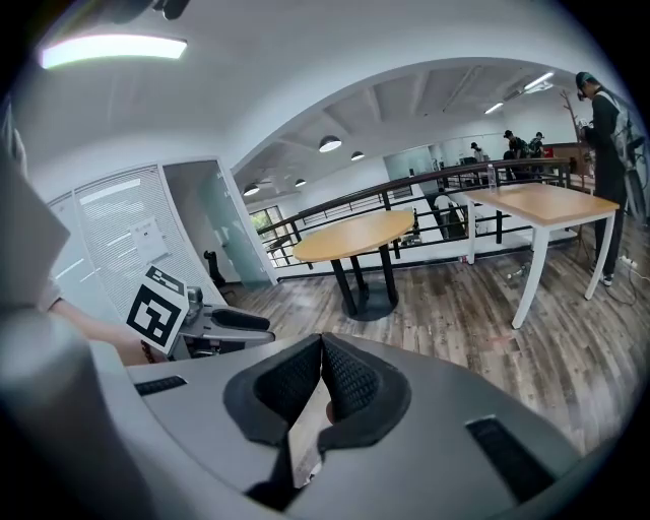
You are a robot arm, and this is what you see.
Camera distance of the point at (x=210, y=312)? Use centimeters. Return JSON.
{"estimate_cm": 19}
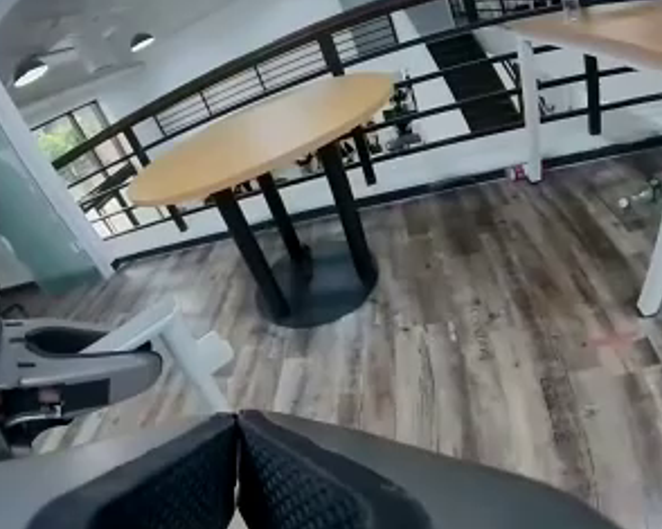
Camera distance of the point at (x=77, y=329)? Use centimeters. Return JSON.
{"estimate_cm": 20}
